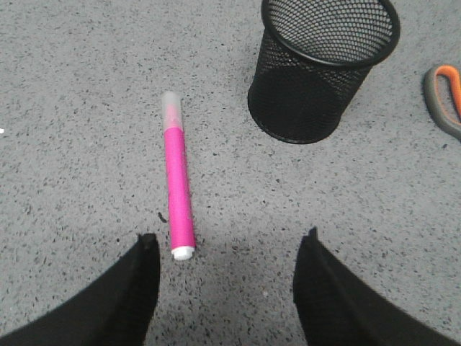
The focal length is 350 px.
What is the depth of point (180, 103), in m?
0.286
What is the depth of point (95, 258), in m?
0.234
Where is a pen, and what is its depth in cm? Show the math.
Pixel: (177, 185)
Edges: (167, 176), (187, 175)
Apparent size = √((187 − 167)² + (176 − 175)²) = 20 px
Actual size ≈ 1.4 cm
Depth = focal length × actual size / apparent size = 350 × 1.4 / 20 = 24.5 cm
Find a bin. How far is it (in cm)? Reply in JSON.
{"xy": [321, 64], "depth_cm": 20.6}
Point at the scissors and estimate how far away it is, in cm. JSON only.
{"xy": [445, 93], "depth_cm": 32.4}
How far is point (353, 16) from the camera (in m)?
0.252
